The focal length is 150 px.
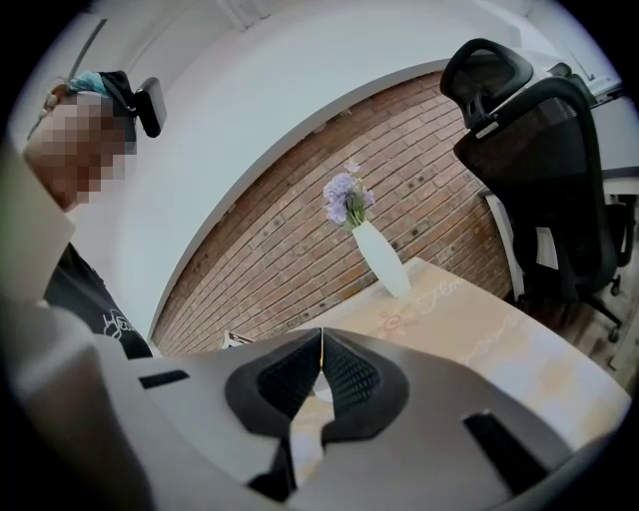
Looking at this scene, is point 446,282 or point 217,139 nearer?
point 446,282

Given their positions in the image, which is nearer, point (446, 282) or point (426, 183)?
point (446, 282)

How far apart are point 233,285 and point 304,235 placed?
56.1 cm

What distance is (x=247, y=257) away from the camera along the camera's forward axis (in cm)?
79.3

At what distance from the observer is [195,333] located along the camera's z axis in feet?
3.45

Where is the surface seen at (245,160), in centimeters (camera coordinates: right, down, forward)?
(-33.6, -41.9, 56.0)

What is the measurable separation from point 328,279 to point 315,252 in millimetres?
152

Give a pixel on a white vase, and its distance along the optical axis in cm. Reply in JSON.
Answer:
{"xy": [383, 259], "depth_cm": 34.2}

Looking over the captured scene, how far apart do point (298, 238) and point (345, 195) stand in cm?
44.2

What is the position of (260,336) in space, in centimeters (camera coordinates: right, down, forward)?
(-40.1, 53.5, 87.9)

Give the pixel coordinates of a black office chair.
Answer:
(544,171)

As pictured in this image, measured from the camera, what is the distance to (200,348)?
1086 mm

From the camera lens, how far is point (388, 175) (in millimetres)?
597

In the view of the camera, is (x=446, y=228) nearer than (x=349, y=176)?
No

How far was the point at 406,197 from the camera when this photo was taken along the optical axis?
0.60 m

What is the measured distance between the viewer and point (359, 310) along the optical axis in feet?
1.44

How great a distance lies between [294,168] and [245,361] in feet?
2.55

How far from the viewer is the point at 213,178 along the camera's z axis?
601mm

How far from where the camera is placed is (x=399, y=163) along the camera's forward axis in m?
0.58
